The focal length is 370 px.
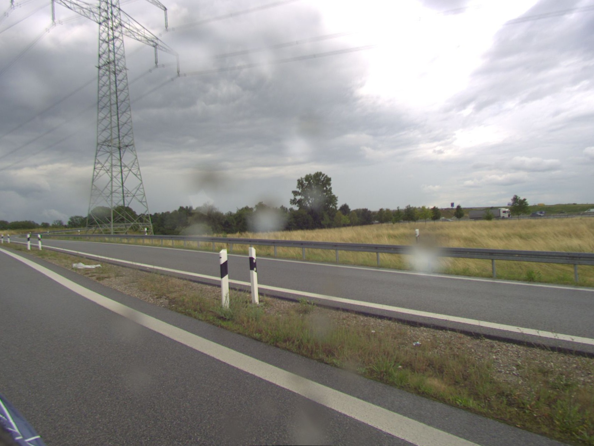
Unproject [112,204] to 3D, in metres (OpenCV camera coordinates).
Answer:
(-38.22, -3.68, 76.53)

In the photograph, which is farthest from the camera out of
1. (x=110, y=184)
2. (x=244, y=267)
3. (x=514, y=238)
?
(x=110, y=184)

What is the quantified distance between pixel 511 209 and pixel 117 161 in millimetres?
84955

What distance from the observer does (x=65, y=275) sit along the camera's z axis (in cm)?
1128

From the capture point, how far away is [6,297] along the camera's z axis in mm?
8100

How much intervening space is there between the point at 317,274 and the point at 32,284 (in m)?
7.80

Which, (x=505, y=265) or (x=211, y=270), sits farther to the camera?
(x=505, y=265)

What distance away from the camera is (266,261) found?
49.8ft

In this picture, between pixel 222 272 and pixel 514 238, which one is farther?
pixel 514 238

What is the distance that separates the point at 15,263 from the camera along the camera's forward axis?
625 inches

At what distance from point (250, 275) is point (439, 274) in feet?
18.7

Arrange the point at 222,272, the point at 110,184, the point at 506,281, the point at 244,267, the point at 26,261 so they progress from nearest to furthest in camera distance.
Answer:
1. the point at 506,281
2. the point at 222,272
3. the point at 244,267
4. the point at 26,261
5. the point at 110,184

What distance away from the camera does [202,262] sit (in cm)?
1493

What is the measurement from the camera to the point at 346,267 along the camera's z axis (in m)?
13.1

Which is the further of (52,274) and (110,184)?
(110,184)

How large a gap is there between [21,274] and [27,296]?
15.5ft

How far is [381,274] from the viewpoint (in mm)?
11041

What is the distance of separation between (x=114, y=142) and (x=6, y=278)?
76.8 m

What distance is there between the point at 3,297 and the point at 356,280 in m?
8.22

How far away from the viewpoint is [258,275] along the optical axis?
1088cm

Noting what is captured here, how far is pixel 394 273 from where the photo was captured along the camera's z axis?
11.3 meters

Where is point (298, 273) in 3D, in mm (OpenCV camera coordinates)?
(54, 1502, 11312)

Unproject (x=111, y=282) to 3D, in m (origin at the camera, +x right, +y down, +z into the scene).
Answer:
(-5.10, 1.59, 10.20)
